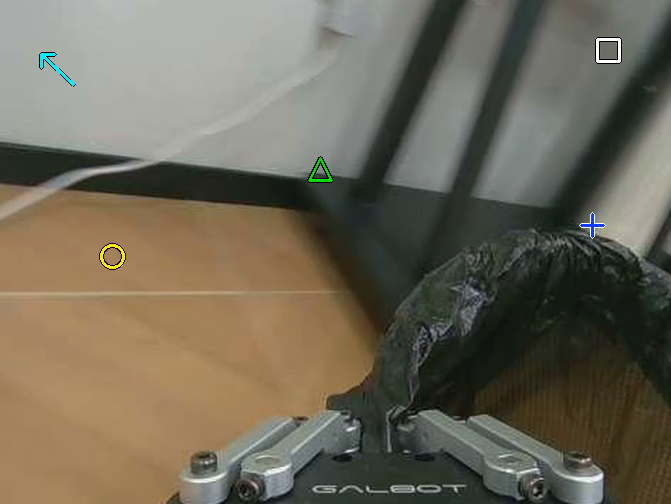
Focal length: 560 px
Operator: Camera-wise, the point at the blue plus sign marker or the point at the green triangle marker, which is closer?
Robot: The point at the green triangle marker.
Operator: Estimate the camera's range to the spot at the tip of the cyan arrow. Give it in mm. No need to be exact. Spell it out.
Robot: Seven hundred one millimetres.
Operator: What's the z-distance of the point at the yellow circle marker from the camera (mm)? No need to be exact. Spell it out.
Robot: Seven hundred twenty-five millimetres.
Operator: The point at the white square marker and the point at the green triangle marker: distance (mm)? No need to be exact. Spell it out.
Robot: Six hundred forty-seven millimetres.
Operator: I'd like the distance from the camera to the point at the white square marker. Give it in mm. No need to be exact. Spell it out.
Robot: One thousand one hundred thirty-four millimetres.
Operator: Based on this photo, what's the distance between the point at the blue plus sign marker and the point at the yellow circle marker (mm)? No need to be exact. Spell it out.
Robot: One thousand seven millimetres.
